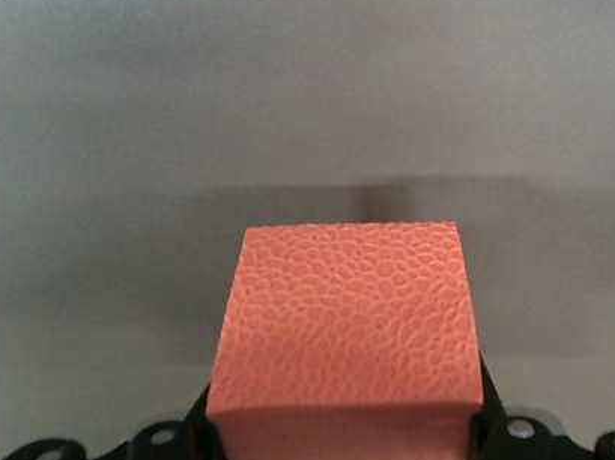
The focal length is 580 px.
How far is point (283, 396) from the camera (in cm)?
11.3
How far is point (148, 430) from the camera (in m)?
0.113
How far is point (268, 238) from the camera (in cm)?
15.0
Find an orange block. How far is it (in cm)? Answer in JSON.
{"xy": [346, 397], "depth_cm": 11.3}
